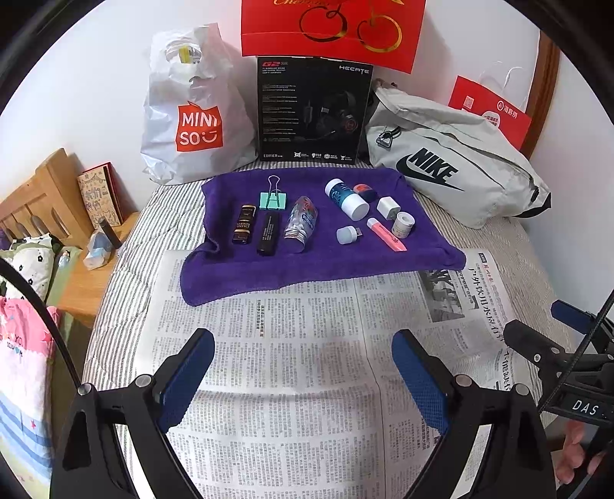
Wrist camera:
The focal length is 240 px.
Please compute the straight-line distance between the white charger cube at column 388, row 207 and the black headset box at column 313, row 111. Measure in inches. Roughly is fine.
9 inches
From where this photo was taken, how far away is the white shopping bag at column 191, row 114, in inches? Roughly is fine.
12 inches
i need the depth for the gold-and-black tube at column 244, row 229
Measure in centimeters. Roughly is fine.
33 centimeters
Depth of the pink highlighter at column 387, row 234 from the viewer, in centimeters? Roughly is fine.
33 centimeters
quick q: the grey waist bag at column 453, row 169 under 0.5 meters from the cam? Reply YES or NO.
YES
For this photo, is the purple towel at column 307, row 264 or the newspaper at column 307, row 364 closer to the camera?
the newspaper
